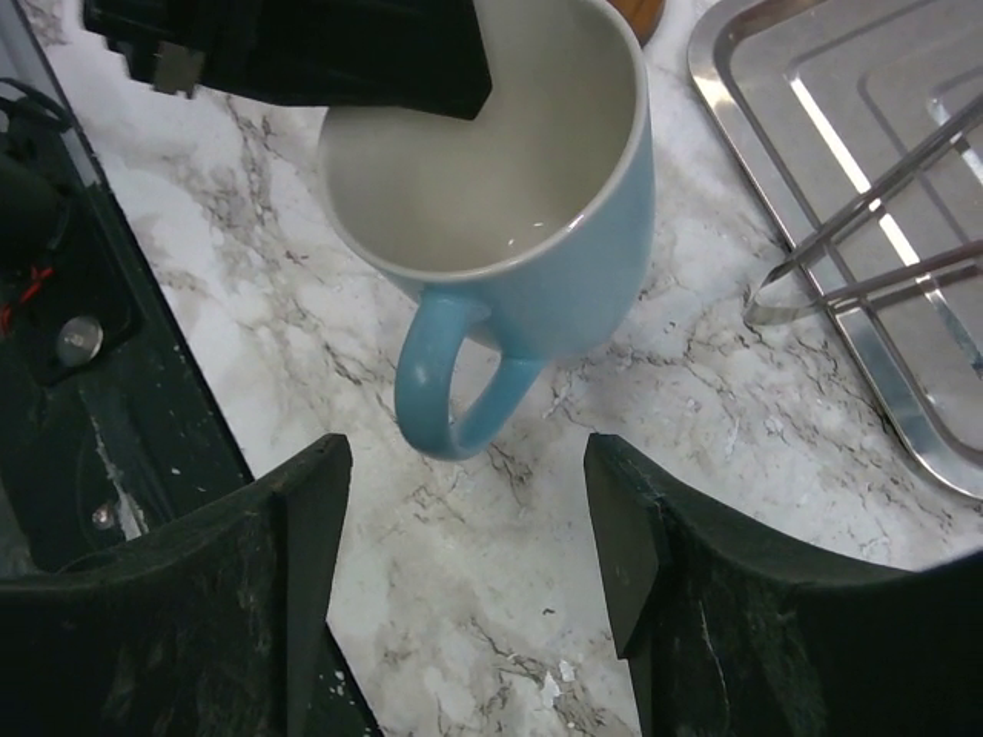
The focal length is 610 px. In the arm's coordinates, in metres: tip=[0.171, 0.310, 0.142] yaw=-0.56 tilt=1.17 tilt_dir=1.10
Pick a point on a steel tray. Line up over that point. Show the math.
Steel tray: at (820, 91)
Spot straight below the gripper: (466, 445)
Error right in the picture: about 0.143 m
Error up in the picture: about 0.179 m
Picture right, in the arm's axes = (cos(yaw), sin(yaw)) = (cos(-0.56), sin(-0.56)) = (0.847, -0.531)
Picture up, in the arm's axes = (-sin(yaw), cos(yaw)) = (0.531, 0.847)
Move = error right * picture right + error up * picture up = 0.143 * (0.847, -0.531) + 0.179 * (0.531, 0.847) = (0.216, 0.076) m
Target = tip + move = (0.171, 0.310) + (0.216, 0.076) = (0.387, 0.386) m
Distance to move = sqrt(0.216^2 + 0.076^2) = 0.229 m
Lined up before moving (within 0.02 m)? 0.229 >= 0.02, so no
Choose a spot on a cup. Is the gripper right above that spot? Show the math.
Cup: at (510, 218)
Spot straight below the gripper: (466, 445)
Error right in the picture: about 0.007 m
Error up in the picture: about 0.077 m
Picture right, in the arm's axes = (cos(yaw), sin(yaw)) = (cos(-0.56), sin(-0.56)) = (0.847, -0.531)
Picture up, in the arm's axes = (-sin(yaw), cos(yaw)) = (0.531, 0.847)
Move = error right * picture right + error up * picture up = 0.007 * (0.847, -0.531) + 0.077 * (0.531, 0.847) = (0.047, 0.062) m
Target = tip + move = (0.171, 0.310) + (0.047, 0.062) = (0.218, 0.372) m
Distance to move = sqrt(0.047^2 + 0.062^2) = 0.078 m
Lined up (within 0.02 m)? 0.078 >= 0.02, so no
